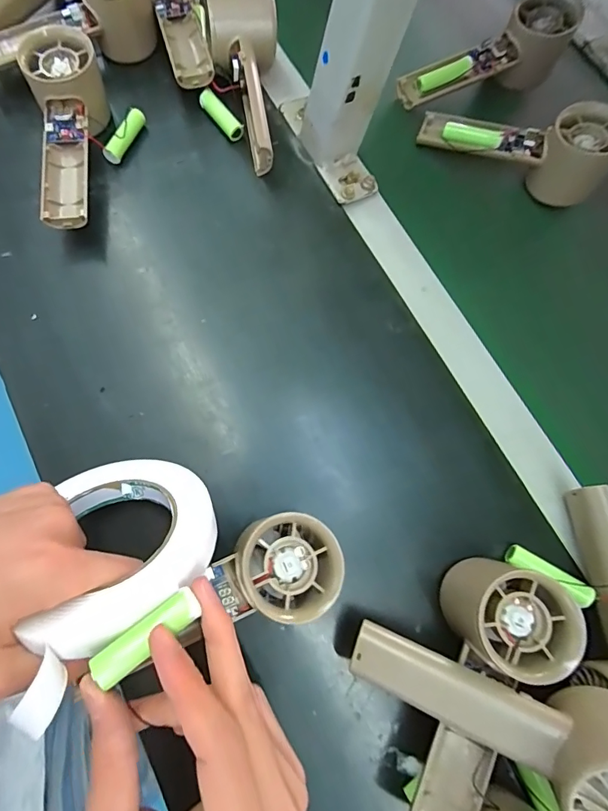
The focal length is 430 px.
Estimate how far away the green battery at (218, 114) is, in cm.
37.6
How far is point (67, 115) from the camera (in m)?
0.317
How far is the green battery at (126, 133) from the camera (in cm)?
36.9
